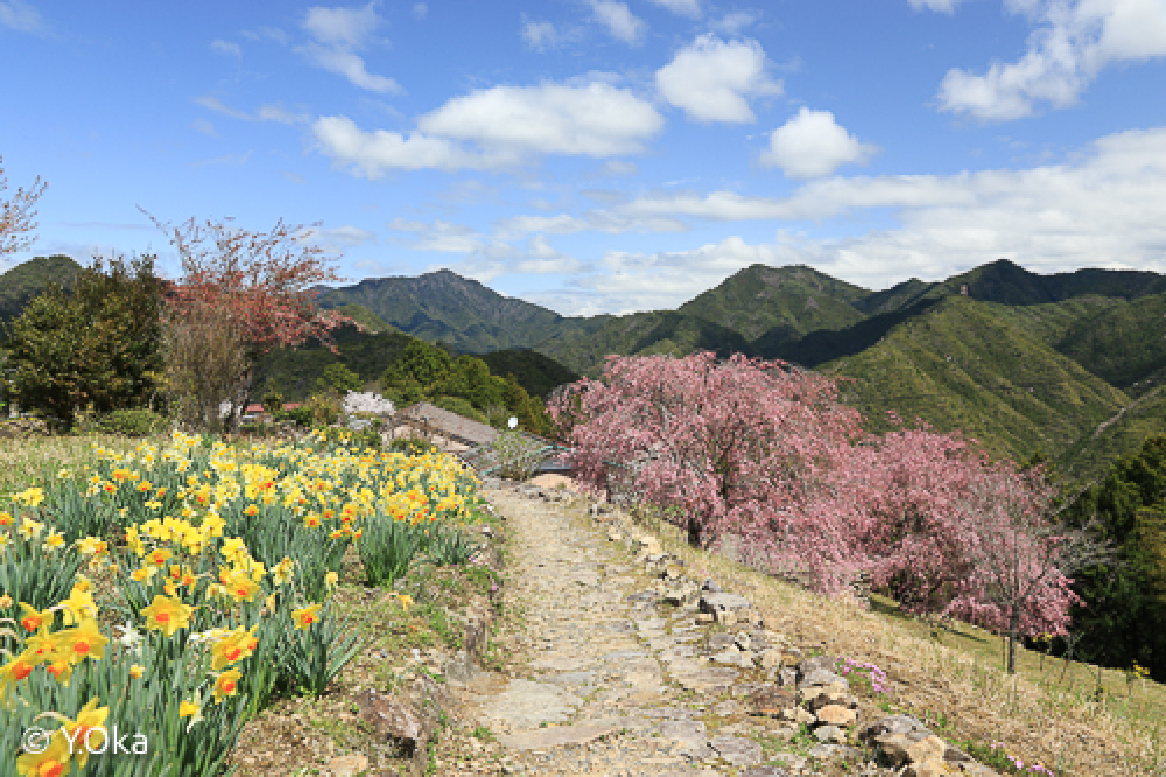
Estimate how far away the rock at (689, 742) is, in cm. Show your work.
Endpoints: (660, 732), (706, 732)
Real size: about 30.8 cm
Size in the image = 706 - 660 = 46 px
Focal length: about 600 px
Depth = focal length * real size / size in the image = 600 * 30.8 / 46 = 401.7 cm
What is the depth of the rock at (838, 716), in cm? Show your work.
Endpoints: (815, 712), (856, 717)
Real size: about 27.5 cm
Size in the image = sqrt((856 - 815)^2 + (717 - 712)^2) = 41 px
Depth = focal length * real size / size in the image = 600 * 27.5 / 41 = 402.4 cm
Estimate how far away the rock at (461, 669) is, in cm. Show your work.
Endpoints: (447, 681), (472, 656)
Real size: about 28.8 cm
Size in the image = sqrt((472 - 447)^2 + (681 - 656)^2) = 35 px
Depth = focal length * real size / size in the image = 600 * 28.8 / 35 = 493.7 cm
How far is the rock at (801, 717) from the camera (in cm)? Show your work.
Endpoints: (783, 710), (816, 721)
Real size: about 24.2 cm
Size in the image = sqrt((816 - 783)^2 + (721 - 710)^2) = 35 px
Depth = focal length * real size / size in the image = 600 * 24.2 / 35 = 414.9 cm
